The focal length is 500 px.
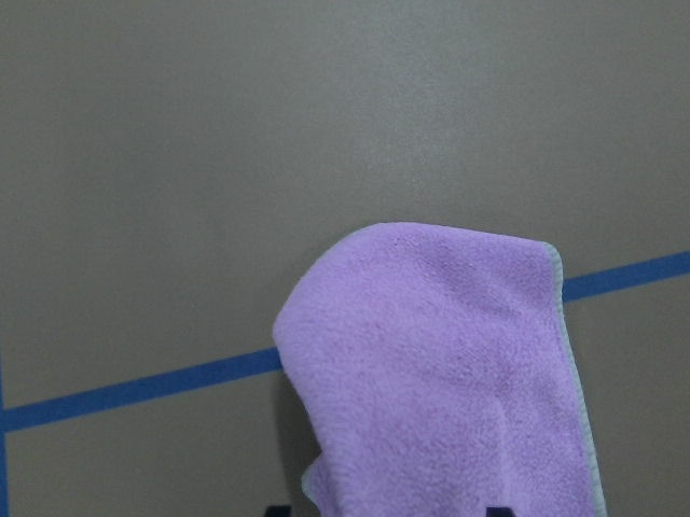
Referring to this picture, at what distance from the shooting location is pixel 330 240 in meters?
0.234

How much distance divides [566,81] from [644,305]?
116 millimetres

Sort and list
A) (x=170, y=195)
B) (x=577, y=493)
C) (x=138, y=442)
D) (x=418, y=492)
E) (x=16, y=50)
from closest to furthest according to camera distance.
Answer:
1. (x=418, y=492)
2. (x=577, y=493)
3. (x=138, y=442)
4. (x=170, y=195)
5. (x=16, y=50)

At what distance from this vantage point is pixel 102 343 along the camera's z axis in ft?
0.741

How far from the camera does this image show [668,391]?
0.700 ft

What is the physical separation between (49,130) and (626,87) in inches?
11.51

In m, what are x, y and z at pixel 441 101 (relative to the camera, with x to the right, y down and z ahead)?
(0.048, -0.078, 0.250)

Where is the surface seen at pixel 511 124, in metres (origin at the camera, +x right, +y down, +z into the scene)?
(0.081, -0.065, 0.246)

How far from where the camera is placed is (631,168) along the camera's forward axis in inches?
9.39

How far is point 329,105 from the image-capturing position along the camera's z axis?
25.2 centimetres

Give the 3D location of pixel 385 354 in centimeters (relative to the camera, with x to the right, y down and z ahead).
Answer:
(1.4, 3.6, 18.1)

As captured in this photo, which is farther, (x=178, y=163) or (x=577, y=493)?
(x=178, y=163)

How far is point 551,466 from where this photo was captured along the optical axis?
194 millimetres

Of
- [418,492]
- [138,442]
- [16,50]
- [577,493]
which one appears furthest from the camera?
[16,50]

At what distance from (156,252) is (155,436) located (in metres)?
0.083

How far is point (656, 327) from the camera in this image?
0.220 m

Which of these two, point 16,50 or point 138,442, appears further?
point 16,50

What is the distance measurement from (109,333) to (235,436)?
7.5cm

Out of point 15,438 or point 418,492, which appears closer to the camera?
point 418,492

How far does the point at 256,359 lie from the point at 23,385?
0.105 m

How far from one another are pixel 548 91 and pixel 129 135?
8.32 inches

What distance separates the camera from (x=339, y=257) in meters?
0.207

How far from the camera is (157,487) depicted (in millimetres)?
210
